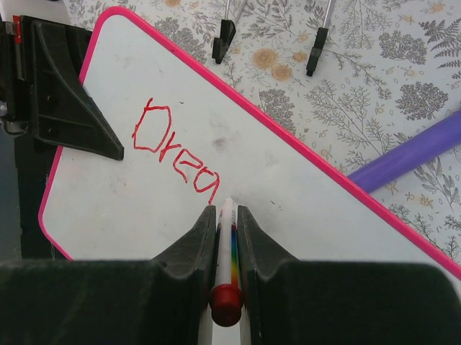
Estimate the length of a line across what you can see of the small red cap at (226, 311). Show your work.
True span: about 1.2 cm
Edge pixels: (226, 284), (226, 326)
Span in pixels = 326 - 284 = 42 px
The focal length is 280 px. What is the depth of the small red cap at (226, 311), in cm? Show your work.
Depth = focal length * true span / span in pixels = 280 * 1.2 / 42 = 8.0 cm
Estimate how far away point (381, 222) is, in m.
0.173
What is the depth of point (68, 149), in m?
0.274
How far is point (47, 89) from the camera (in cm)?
23.9
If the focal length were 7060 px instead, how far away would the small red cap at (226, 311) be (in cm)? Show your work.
Depth = focal length * true span / span in pixels = 7060 * 1.2 / 42 = 201.7 cm
